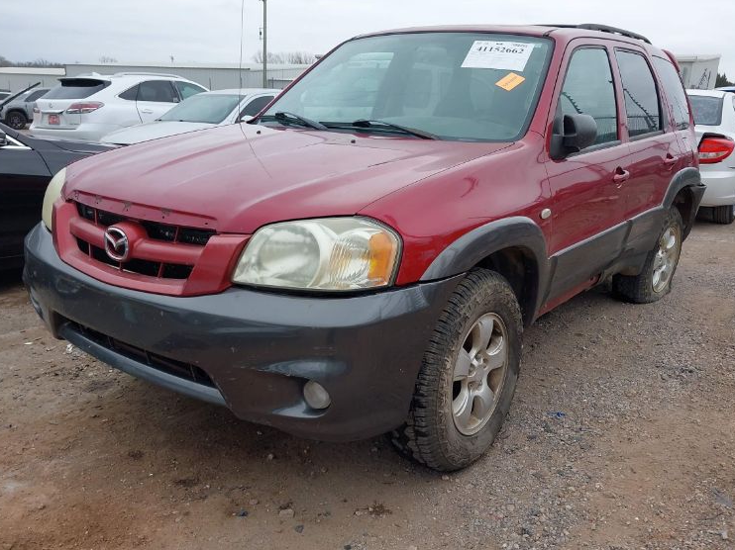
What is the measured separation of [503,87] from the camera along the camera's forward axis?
10.1 ft

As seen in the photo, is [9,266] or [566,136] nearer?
[566,136]

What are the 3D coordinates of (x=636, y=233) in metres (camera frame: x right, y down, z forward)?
(1.60, -0.24, 3.92)

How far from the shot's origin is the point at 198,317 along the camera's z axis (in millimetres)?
2091

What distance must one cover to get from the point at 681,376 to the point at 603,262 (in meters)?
0.75

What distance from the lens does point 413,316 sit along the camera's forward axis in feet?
6.98

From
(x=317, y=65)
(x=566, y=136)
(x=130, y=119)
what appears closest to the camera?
(x=566, y=136)

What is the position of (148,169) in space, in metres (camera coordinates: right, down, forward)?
(-0.85, -0.41, 2.56)

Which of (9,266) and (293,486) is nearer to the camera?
(293,486)

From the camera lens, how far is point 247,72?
25964mm

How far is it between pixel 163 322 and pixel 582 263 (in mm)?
2124

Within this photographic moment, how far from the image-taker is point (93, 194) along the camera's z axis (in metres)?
2.51

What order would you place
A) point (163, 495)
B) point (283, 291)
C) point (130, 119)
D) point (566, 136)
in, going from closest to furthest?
point (283, 291) < point (163, 495) < point (566, 136) < point (130, 119)

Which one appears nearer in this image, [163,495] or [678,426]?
[163,495]

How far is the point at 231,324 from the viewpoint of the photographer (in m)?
2.05

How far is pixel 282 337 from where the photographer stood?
2.01m

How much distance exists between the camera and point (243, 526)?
2.32 m

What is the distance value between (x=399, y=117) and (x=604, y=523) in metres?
1.96

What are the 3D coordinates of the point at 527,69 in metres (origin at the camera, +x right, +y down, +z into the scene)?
(0.76, -0.98, 3.14)

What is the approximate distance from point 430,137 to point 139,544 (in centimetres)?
197

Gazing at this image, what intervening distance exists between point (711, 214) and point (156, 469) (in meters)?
7.67

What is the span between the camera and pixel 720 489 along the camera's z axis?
8.44 ft

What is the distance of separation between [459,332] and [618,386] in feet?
5.12
